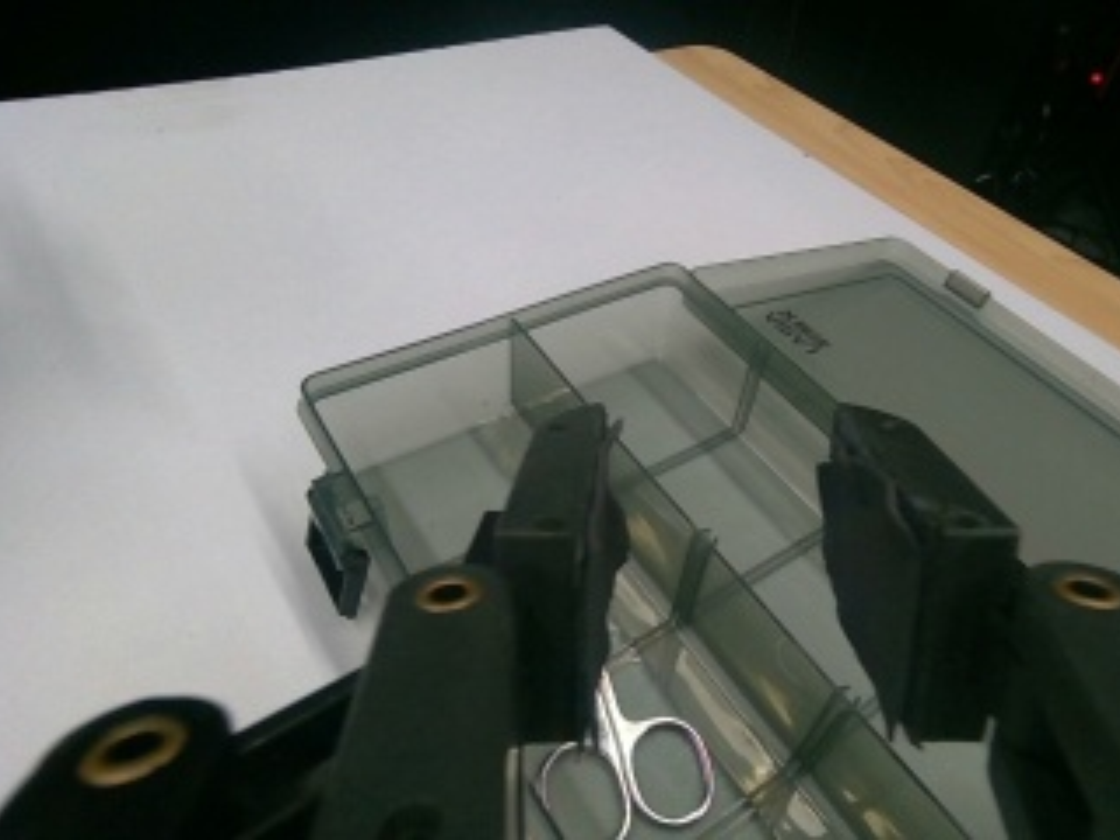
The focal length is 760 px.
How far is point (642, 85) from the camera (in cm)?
46.8
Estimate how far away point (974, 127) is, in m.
1.416
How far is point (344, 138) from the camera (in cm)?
37.9
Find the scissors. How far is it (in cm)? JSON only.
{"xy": [621, 733], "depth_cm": 18.8}
